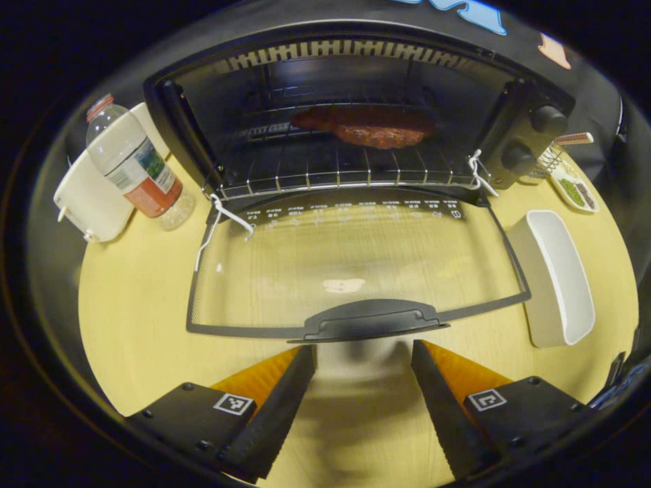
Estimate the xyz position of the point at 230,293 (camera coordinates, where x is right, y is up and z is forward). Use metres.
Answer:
(-0.085, -0.047, 0.178)

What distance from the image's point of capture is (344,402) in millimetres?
128

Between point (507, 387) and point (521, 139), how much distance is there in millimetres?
210

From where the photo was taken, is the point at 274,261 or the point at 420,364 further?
the point at 274,261

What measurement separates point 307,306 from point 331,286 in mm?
27

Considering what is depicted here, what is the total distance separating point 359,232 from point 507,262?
0.507 feet

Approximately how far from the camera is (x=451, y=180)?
165mm

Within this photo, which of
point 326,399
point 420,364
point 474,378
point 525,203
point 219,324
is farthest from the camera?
point 525,203

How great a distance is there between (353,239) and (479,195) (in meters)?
0.140

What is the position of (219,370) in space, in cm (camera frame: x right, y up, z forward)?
(-9.8, -12.2, 14.7)

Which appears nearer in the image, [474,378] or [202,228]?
[474,378]

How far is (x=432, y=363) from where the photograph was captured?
0.318 ft

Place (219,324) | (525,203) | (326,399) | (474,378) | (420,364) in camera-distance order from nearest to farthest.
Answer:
1. (474,378)
2. (420,364)
3. (326,399)
4. (219,324)
5. (525,203)

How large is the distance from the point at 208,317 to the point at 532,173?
423 millimetres

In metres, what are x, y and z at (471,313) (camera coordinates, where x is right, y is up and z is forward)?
(0.114, -0.063, 0.139)

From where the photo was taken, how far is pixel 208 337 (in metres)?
0.161

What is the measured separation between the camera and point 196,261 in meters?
0.192

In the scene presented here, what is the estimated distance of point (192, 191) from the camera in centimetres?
24.4

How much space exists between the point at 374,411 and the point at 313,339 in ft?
0.282

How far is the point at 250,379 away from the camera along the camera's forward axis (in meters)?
0.092

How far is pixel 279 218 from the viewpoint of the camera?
0.680 feet

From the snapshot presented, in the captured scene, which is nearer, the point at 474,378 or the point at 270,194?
the point at 474,378

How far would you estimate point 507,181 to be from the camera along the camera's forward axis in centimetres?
16.4
